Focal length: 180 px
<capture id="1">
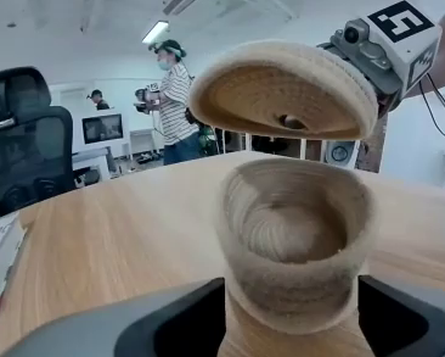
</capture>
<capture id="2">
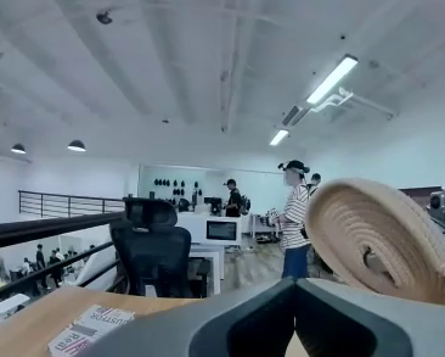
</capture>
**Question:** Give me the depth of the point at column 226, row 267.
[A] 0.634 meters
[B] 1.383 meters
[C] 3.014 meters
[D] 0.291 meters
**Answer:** [C] 3.014 meters

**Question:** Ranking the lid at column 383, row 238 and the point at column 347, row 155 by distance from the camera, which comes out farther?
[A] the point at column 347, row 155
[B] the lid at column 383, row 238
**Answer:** [A] the point at column 347, row 155

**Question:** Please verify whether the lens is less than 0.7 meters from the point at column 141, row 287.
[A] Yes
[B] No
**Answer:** [B] No

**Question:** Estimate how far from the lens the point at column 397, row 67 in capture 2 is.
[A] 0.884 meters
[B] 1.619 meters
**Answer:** [B] 1.619 meters

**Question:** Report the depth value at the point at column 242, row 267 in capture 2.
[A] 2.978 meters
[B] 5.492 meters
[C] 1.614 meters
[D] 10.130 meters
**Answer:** [A] 2.978 meters

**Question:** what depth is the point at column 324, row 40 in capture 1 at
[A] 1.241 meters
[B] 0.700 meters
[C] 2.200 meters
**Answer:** [C] 2.200 meters

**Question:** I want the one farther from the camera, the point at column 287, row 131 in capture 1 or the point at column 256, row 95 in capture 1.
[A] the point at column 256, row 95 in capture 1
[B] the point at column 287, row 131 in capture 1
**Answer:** [B] the point at column 287, row 131 in capture 1

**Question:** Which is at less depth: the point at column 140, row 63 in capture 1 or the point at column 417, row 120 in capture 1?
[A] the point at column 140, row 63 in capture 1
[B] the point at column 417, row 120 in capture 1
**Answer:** [B] the point at column 417, row 120 in capture 1

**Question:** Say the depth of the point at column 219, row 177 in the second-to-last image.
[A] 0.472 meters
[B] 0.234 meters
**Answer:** [A] 0.472 meters

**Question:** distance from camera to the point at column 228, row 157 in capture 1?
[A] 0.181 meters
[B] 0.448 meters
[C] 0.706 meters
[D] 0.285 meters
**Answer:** [C] 0.706 meters

